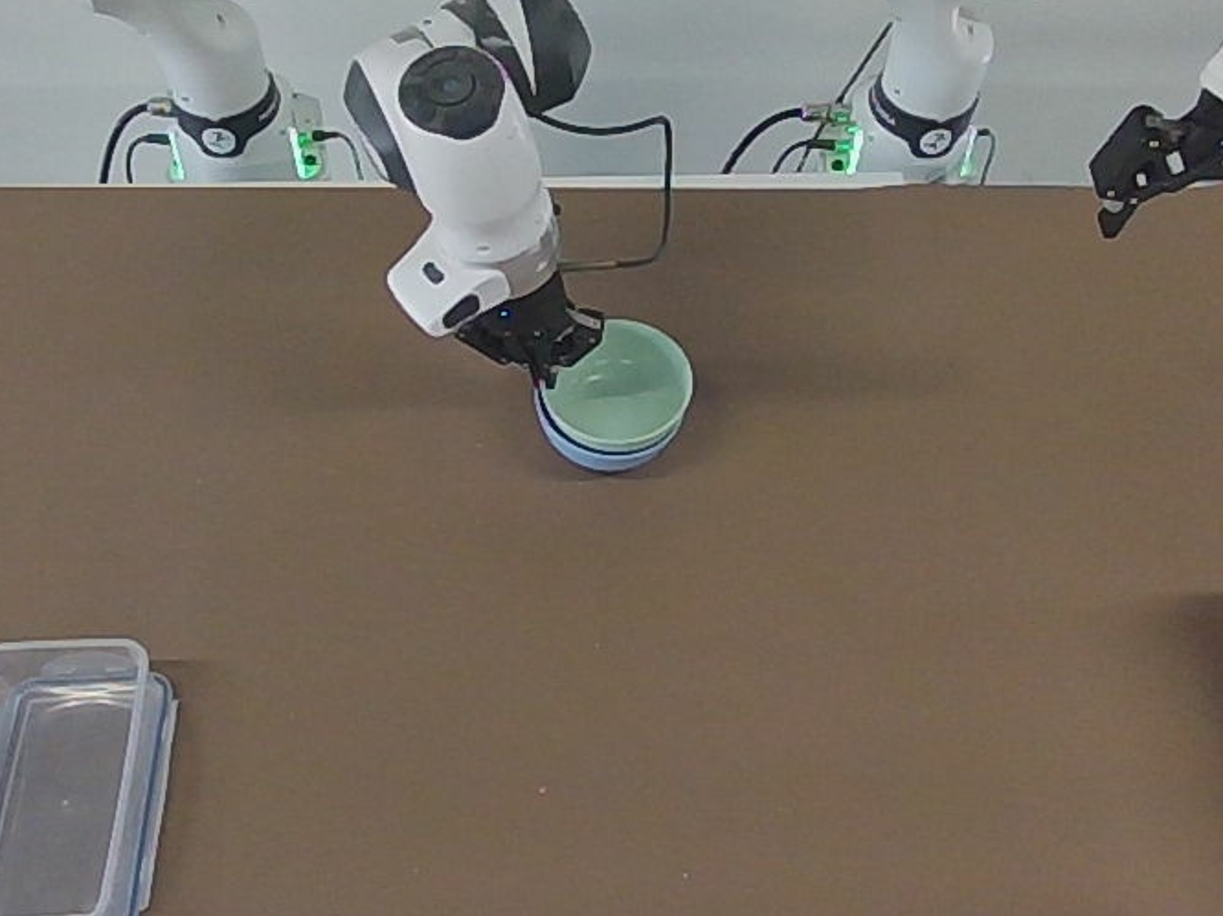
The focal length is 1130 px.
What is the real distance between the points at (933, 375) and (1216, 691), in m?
0.36
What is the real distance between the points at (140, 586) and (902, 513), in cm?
67.0
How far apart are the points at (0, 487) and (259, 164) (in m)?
0.50
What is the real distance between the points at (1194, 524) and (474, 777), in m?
0.68
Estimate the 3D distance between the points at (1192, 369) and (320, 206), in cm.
91.3
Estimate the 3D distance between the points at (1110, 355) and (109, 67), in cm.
156.2
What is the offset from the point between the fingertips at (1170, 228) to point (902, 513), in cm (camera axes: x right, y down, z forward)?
-11.2, 21.8, 24.7
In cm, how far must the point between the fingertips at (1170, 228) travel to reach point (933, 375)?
35.2
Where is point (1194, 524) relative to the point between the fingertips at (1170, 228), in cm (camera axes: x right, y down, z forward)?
15.1, 22.8, 24.7
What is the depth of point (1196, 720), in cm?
90.7
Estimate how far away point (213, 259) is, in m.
1.18
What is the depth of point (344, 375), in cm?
109.4
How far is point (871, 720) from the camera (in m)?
0.90
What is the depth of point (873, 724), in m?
0.90
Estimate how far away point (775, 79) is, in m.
1.92
